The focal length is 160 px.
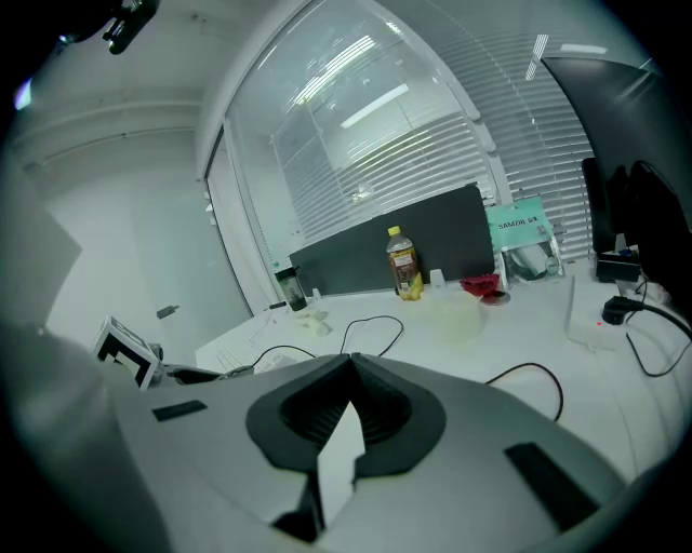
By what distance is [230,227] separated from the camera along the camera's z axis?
181.1 centimetres

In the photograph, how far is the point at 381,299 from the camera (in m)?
0.51

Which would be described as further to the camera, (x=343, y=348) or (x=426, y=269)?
(x=426, y=269)

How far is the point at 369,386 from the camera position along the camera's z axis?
7.9 cm

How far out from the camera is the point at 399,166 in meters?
0.45

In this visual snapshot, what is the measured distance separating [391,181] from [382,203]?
0.08 meters

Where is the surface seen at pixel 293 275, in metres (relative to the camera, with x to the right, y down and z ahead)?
(-0.250, 0.010, 0.706)

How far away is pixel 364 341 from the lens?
0.33 metres

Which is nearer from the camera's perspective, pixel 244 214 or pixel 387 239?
pixel 387 239

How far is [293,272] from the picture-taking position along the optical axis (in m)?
0.71

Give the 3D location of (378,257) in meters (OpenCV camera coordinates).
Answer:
(0.095, -0.053, 0.526)

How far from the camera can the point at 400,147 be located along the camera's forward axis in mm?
427

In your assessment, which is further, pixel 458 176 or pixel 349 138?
pixel 349 138

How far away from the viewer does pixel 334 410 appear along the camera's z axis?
0.08 meters

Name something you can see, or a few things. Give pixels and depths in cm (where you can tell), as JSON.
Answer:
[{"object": "bottle", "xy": [404, 261], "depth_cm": 40.5}, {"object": "teal packet", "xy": [519, 232]}]

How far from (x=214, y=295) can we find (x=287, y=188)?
1420 mm

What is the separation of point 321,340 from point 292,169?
2.588 ft

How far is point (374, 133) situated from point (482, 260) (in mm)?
523
